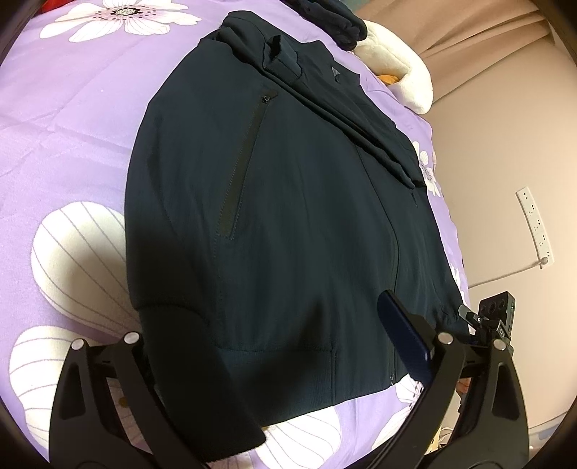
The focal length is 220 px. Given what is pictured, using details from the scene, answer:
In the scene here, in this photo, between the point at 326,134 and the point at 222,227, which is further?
the point at 326,134

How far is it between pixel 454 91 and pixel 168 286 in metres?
1.885

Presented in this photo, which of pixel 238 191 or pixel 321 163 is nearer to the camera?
pixel 238 191

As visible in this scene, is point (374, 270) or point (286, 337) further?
point (374, 270)

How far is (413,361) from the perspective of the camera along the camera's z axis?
6.9cm

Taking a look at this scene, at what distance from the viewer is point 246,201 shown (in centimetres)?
14.0

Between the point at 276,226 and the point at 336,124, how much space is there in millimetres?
219

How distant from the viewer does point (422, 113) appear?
28.37 inches

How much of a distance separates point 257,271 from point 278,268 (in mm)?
15

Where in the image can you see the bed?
[72, 119]

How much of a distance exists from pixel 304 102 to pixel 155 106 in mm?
197

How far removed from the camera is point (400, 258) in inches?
9.13

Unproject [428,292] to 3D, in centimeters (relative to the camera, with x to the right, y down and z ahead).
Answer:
(20.4, 9.1, 26.8)

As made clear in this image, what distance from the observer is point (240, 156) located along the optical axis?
15.2 centimetres

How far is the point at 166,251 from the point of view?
9.3cm

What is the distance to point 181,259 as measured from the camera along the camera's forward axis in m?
0.099

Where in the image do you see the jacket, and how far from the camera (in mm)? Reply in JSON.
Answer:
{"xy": [288, 223], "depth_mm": 155}

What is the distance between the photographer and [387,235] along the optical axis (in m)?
0.227

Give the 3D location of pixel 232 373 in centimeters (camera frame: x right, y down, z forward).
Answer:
(-2.9, 7.3, 9.3)
